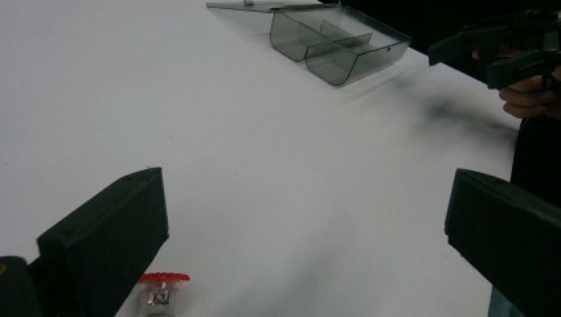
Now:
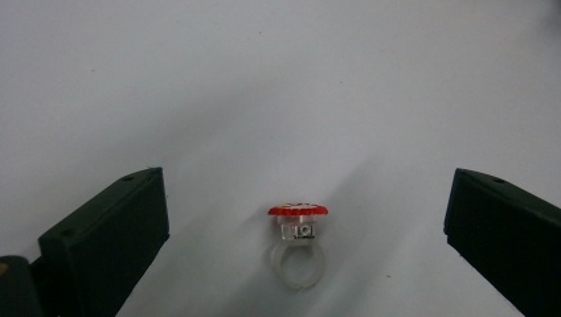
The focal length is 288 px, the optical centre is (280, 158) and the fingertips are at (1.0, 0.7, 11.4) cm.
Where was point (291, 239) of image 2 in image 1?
[149, 307]
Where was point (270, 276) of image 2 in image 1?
out of view
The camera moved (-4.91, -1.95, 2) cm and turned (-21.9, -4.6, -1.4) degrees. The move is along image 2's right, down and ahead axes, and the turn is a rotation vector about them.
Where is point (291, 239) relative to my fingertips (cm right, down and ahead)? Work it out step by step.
Match in image 1: (149, 307)
Lens distortion: small
Without the rotation = (149, 307) rotated by (21.9, 4.6, 1.4) degrees = (186, 181)
Shift in x = 186 - 291 = -105 px
Pixels from centre = 186 - 280 = -94 px
Depth = (focal length * move right - pixels from centre * move ahead) / shift = (288 * (-4.91) - (-94) * 2) / (-105) = (-1414.08 - (-188)) / (-105) = -1226.08 / (-105) = 11.7 cm
Right of the camera = (x - centre x) * depth / focal length = (291 - 280) * 11.7 / 288 = 0.4 cm
Down from the camera = (y - centre y) * depth / focal length = (239 - 158) * 11.7 / 288 = 3.3 cm
From the fingertips = (right, down, depth) - fingertips = (0.4, 3.3, 11.7) - (1.0, 0.7, 11.4) = (-0.6, 2.6, 0.3) cm
Would closing now pinch that exact spot? no
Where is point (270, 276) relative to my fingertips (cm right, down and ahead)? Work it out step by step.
Match in image 1: out of view, so can't triangulate
Depth by eye ~ 12.2 cm
Right of the camera = (x - centre x) * depth / focal length = (270 - 280) * 12.2 / 288 = -0.4 cm
Down from the camera = (y - centre y) * depth / focal length = (276 - 158) * 12.2 / 288 = 5.0 cm
From the fingertips = (right, down, depth) - fingertips = (-0.4, 5.0, 12.2) - (1.0, 0.7, 11.4) = (-1.4, 4.3, 0.8) cm
Would closing now pinch that exact spot? no
